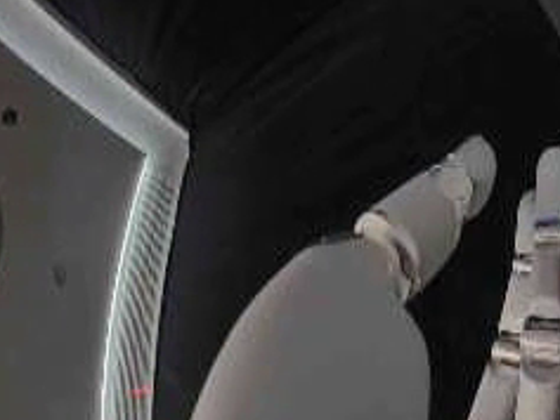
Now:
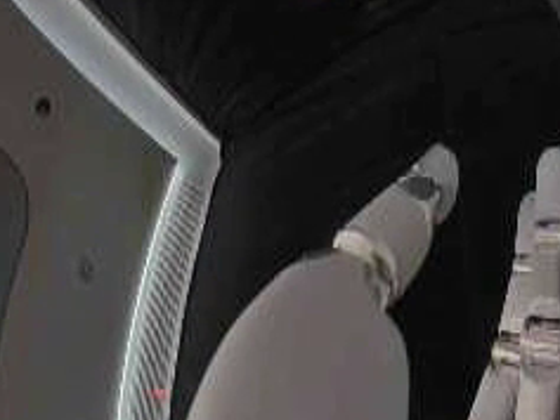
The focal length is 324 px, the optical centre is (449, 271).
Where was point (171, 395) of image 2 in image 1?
[153, 393]
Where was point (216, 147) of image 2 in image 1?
[183, 137]
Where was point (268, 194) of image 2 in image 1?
[236, 176]
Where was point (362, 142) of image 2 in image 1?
[326, 111]
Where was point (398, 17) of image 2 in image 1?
out of view
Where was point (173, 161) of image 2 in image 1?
[141, 156]
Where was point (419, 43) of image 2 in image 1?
[380, 7]
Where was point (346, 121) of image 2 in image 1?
[309, 93]
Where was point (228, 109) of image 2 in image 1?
[193, 97]
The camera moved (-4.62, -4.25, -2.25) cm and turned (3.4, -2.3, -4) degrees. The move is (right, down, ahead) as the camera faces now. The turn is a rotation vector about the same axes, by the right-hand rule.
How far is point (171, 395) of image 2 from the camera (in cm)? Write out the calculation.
In image 1: (153, 393)
Lens distortion: too large to triangulate
Depth by eye ≈ 103.8 cm
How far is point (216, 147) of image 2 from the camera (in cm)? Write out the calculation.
In image 1: (183, 137)
Lens distortion: too large to triangulate
Depth by eye ≈ 138.9 cm
